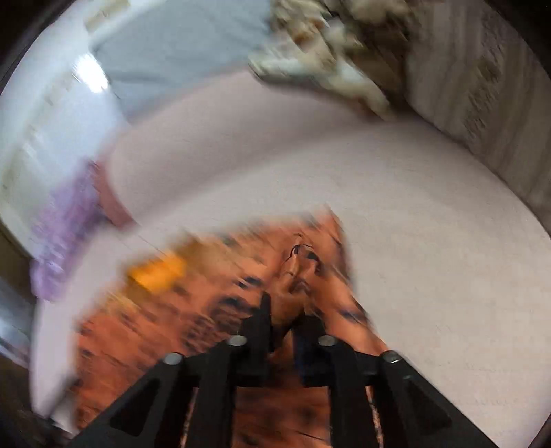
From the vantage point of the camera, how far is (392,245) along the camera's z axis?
20.3 cm

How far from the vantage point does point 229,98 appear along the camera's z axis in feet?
1.141

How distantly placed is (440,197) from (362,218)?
0.431 feet

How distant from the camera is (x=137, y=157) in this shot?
0.360m

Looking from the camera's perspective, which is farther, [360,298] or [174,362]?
[360,298]

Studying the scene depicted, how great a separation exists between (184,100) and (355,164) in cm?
38.8

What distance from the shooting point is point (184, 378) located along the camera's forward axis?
6.2cm

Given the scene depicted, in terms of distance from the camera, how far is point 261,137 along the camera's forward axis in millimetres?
373

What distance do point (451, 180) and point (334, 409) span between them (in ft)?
1.209

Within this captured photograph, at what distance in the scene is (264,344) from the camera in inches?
3.17

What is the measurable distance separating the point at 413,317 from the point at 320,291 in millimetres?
90

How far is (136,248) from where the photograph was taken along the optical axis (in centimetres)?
37.7

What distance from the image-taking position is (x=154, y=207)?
0.408 m

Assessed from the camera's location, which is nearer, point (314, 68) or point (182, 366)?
point (182, 366)

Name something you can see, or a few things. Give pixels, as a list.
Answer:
- dress (296, 276)

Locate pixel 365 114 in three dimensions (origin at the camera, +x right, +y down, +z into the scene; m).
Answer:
(0.200, -0.295, 0.384)

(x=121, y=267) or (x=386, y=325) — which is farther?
(x=121, y=267)

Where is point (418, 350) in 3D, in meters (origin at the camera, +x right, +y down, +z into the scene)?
(0.115, 0.087, 0.128)
